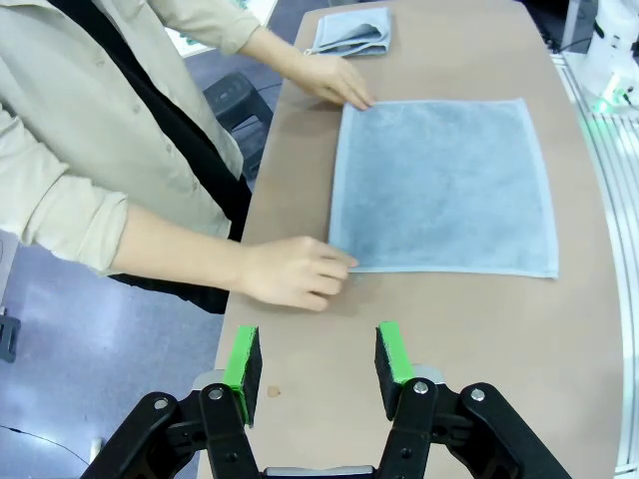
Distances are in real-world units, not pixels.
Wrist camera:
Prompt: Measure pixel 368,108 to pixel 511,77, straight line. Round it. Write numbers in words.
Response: thirty centimetres

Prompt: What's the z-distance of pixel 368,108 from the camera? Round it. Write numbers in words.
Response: sixty-four centimetres

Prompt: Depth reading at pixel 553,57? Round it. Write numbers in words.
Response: seventy-five centimetres

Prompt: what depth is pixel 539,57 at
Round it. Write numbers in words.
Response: sixty centimetres

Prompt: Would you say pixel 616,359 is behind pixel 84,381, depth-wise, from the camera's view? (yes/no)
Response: no

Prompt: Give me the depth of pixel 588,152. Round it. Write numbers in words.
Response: forty-nine centimetres

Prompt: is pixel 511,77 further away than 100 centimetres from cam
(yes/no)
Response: no

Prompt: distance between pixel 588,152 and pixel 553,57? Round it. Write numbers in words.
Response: forty-eight centimetres

